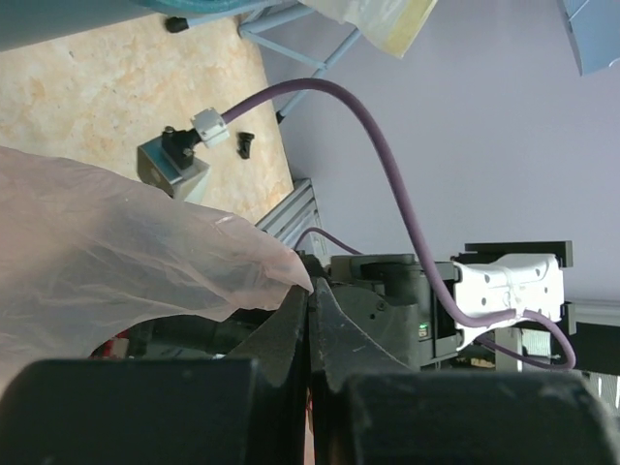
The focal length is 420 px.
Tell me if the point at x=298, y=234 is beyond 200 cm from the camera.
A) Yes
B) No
B) No
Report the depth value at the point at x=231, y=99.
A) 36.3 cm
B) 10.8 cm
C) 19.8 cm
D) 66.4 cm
D) 66.4 cm
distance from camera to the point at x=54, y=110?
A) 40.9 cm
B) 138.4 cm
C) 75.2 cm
A) 40.9 cm
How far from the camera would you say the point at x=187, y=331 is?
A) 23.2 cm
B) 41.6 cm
A) 23.2 cm
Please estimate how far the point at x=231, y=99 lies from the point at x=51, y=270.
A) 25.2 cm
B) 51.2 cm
B) 51.2 cm
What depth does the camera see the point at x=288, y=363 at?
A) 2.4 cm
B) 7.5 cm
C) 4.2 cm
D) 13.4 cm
B) 7.5 cm
